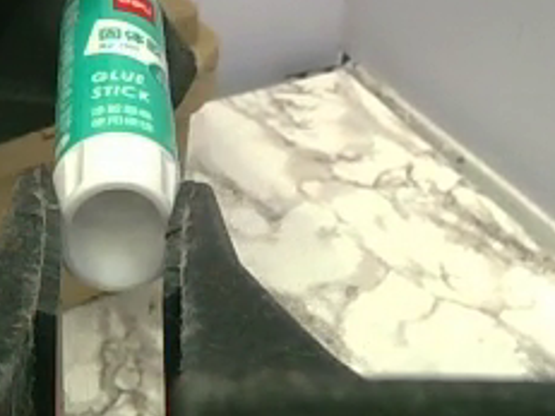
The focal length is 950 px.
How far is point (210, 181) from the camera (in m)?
0.752
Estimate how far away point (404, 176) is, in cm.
76.3
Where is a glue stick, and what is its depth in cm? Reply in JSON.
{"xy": [114, 176], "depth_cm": 13.1}
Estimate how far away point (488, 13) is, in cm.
74.9
